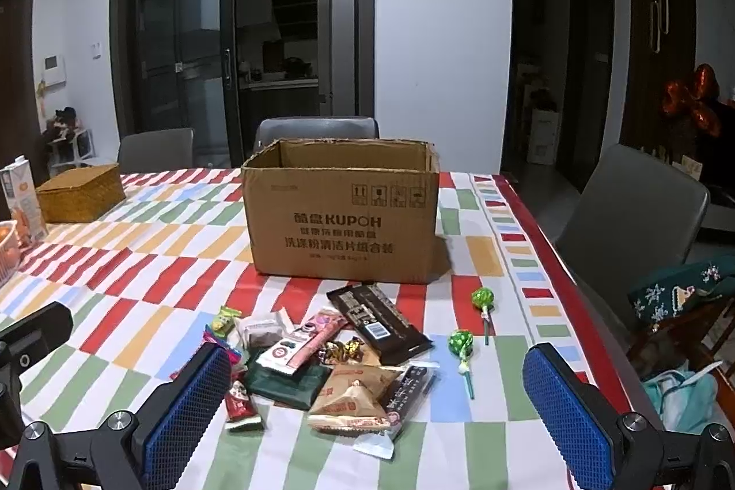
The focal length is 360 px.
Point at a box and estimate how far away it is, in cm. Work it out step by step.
Location: (332, 210)
Edges: (245, 207), (435, 212)
Size in the image = sqrt((435 - 245)**2 + (212 - 207)**2) = 190 px
Real size ~ 22.7 cm
Depth = focal length * real size / size in the image = 360 * 22.7 / 190 = 43.0 cm
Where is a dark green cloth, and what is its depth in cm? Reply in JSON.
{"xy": [674, 290], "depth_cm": 46.5}
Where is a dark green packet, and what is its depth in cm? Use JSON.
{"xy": [296, 389], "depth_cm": 29.1}
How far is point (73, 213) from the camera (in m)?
0.611
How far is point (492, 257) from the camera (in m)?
0.506
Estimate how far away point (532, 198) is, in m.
2.640
